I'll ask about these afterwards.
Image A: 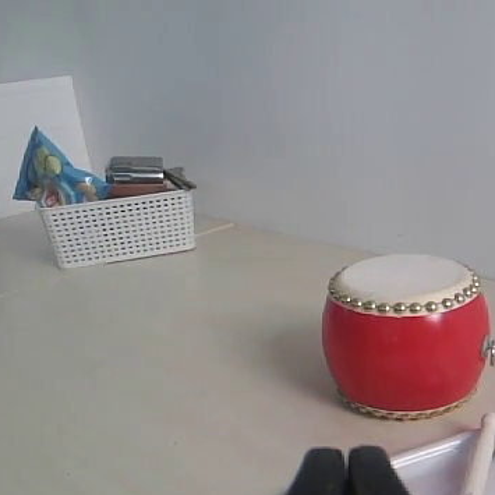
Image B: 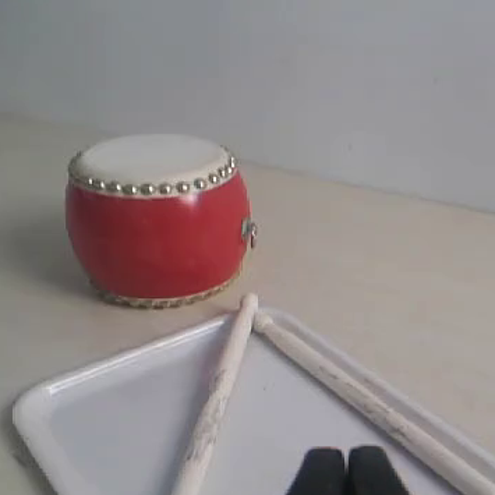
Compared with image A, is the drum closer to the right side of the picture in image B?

no

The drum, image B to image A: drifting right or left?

right

